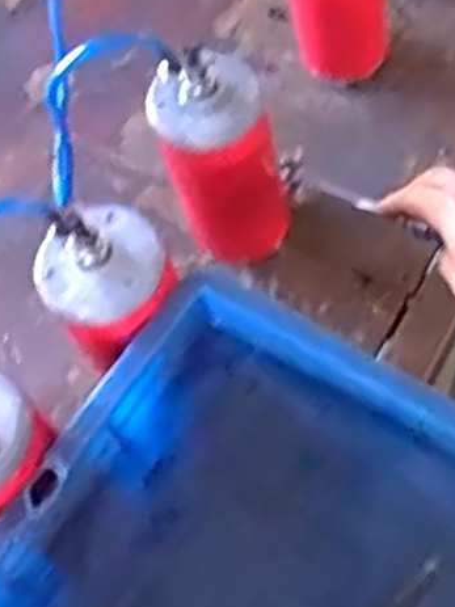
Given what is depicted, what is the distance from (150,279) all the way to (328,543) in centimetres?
18.7

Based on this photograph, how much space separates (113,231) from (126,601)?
0.697ft

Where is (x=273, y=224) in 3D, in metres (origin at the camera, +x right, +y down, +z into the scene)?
(0.035, -0.060, 0.715)

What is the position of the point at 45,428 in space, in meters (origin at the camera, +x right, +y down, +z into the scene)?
(-0.106, 0.071, 0.592)

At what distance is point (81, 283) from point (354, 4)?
327 mm

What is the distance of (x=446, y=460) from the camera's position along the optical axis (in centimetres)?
56.2

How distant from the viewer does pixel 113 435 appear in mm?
571

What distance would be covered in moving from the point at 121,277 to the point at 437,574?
0.25m

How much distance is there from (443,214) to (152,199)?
10.66 inches

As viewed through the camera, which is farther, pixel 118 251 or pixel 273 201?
pixel 273 201

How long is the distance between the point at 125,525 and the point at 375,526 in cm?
14.8

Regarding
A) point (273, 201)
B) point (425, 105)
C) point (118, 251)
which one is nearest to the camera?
point (118, 251)

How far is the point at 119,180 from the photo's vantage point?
78.8 cm

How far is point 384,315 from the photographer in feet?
2.31

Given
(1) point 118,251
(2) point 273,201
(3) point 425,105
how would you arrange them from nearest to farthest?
(1) point 118,251
(2) point 273,201
(3) point 425,105

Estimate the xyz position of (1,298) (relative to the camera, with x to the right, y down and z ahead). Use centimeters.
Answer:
(-17.4, -0.7, 77.3)

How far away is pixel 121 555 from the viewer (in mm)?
588

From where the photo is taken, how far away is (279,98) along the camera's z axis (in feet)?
2.63

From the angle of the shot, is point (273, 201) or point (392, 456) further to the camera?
point (273, 201)

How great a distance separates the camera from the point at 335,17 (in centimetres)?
72.5

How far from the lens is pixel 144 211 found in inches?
30.52

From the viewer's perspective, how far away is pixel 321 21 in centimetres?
72.8
